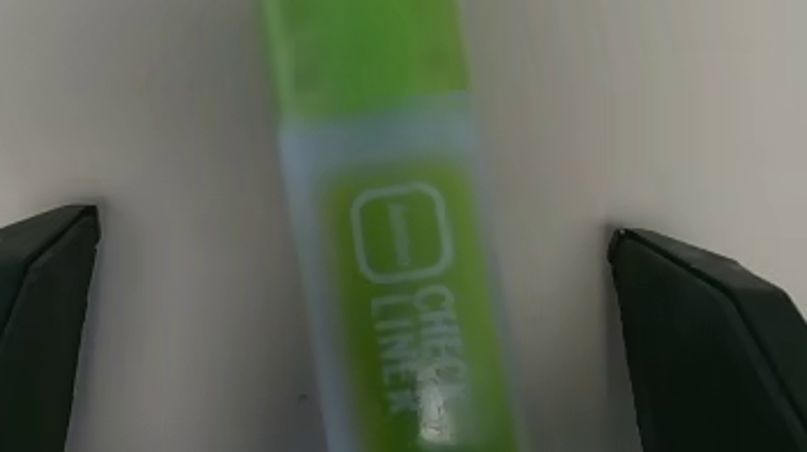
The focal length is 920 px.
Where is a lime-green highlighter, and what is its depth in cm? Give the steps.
Location: (370, 63)
Endpoints: (298, 252), (485, 223)
Span in the image = sqrt((485 - 298)^2 + (252 - 223)^2) = 189 px
Physical span: about 2.4 cm
Depth = focal length * physical span / span in the image = 920 * 2.4 / 189 = 11.7 cm
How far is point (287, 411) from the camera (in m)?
0.12
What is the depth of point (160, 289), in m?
0.12
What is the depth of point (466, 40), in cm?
12.6
